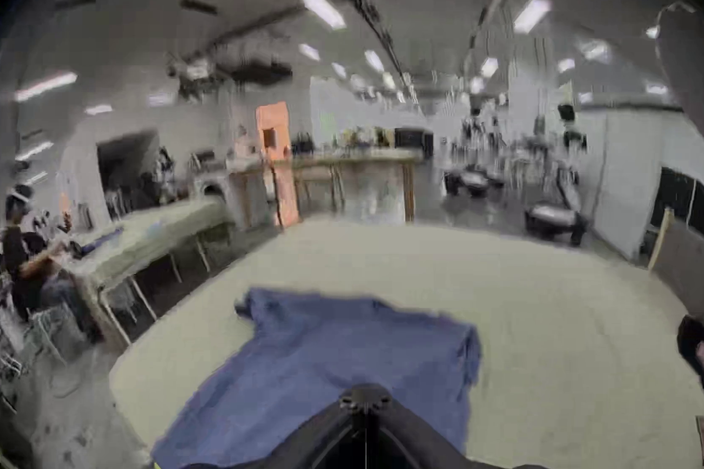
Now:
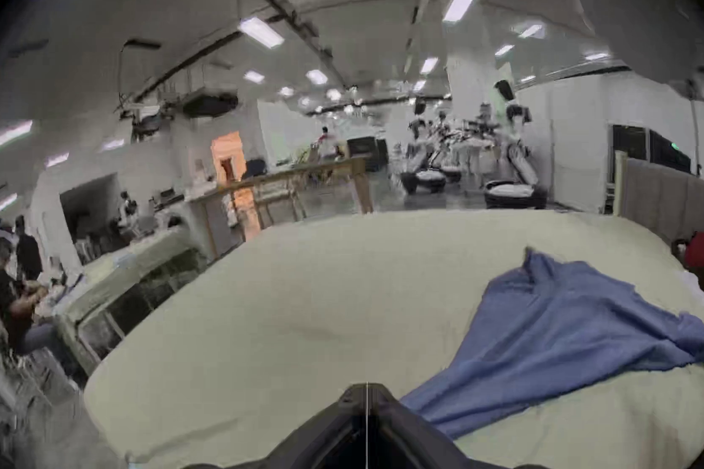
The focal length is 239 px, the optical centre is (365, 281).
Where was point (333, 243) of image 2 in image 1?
[382, 255]
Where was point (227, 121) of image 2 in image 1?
[276, 90]
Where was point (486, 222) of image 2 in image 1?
[533, 259]
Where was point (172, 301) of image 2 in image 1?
[209, 289]
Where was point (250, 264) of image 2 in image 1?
[294, 262]
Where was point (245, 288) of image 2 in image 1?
[290, 293]
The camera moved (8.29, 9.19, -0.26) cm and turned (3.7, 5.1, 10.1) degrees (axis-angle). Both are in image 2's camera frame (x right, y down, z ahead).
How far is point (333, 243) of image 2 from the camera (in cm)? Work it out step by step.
Match in image 1: (382, 255)
Lens distortion: small
Corrected for the turn = (382, 255) rotated by (-3.7, -5.1, -10.1) degrees = (357, 270)
Disparity in y = 270 - 243 = 27 px
Pixels from centre = 270 - 281 = -11 px
Depth = (focal length * move down - pixels from centre * move ahead) / disparity = (239 * 9.19 - (-11) * (-0.26)) / 27 = (2196.41 - 2.86) / 27 = 2193.55 / 27 = 81.2 cm
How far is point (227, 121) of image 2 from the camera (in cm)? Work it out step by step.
Match in image 1: (276, 90)
Lens distortion: too large to triangulate
Depth by eye: about 515.4 cm
